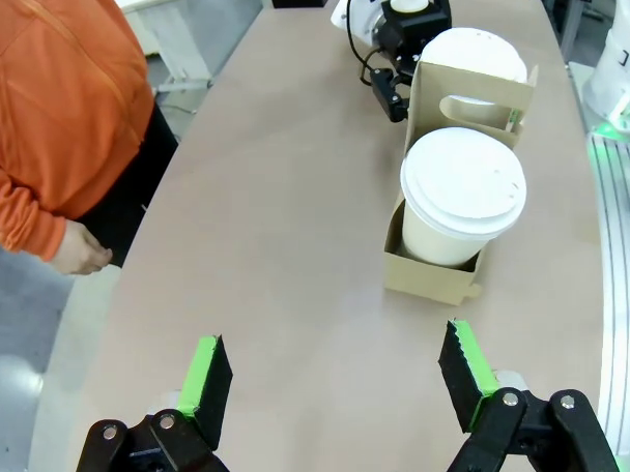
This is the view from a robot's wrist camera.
Could you tell me how far apart the surface at [257, 168] and the surface at [125, 136] really are? Reply in plain English. It comes to 24.7 cm.
Where in the image can you see the carrier? [434, 276]
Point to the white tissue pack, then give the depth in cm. This photo doesn't show any white tissue pack.
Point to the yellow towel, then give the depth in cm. I can't tell, because I don't see any yellow towel.
From the viewpoint of this shot, is the surface at [527, 291] under 20 cm away? Reply YES or NO. NO
